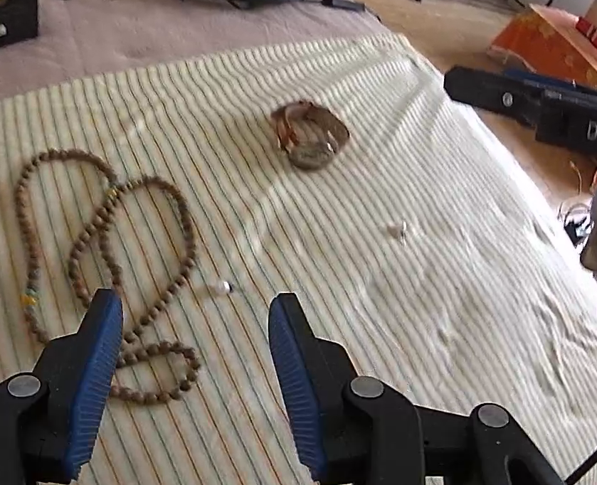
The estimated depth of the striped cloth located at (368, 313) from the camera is 0.287 m.
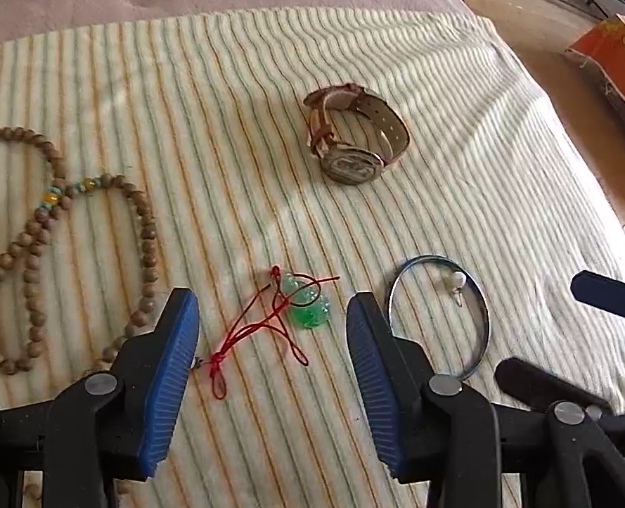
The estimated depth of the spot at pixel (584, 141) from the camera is 1.101 m.
